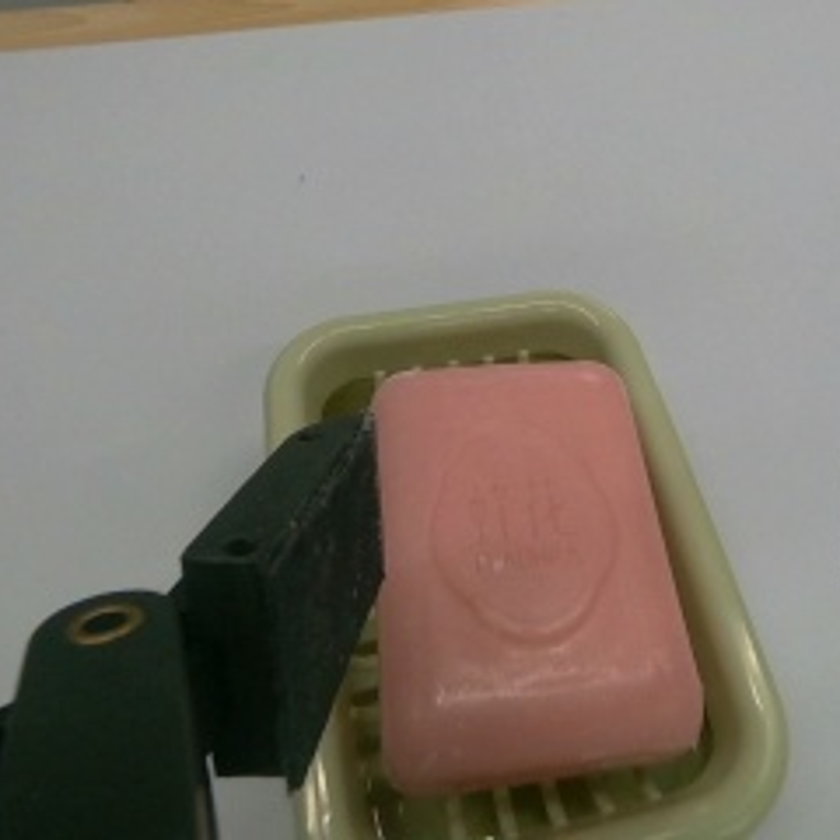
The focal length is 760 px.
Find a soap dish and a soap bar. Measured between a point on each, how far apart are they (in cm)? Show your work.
Soap dish: at (698, 796), depth ≈ 12.9 cm
Soap bar: at (537, 659), depth ≈ 12.3 cm
Difference in the image plane ≈ 3.7 cm
Depth difference = 12.9 − 12.3 = 0.6 cm
Total distance = √(difference in the image plane² + depth difference²) = √(3.7² + 0.6²) = 3.7 cm
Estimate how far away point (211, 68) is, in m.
0.27
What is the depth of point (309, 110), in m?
0.27
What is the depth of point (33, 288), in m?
0.21
